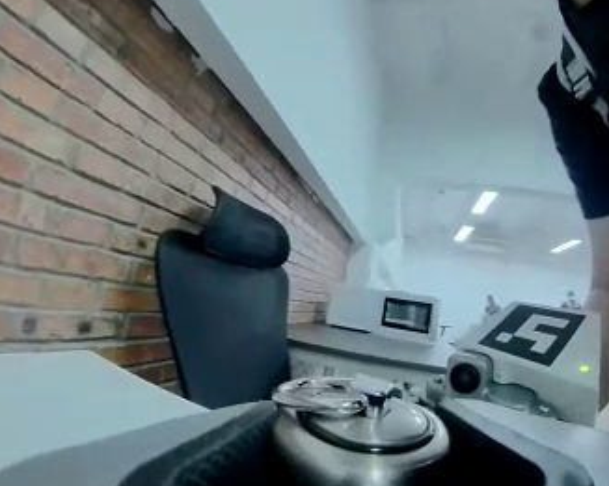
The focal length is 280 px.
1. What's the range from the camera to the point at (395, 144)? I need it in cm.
261.2 cm.
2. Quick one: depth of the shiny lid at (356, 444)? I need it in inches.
3.0 in.
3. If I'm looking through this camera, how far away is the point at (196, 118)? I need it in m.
0.728 m.
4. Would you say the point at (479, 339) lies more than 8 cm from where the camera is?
Yes.
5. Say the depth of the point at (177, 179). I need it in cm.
69.8 cm.
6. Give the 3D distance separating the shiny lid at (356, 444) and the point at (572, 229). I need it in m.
4.442 m.
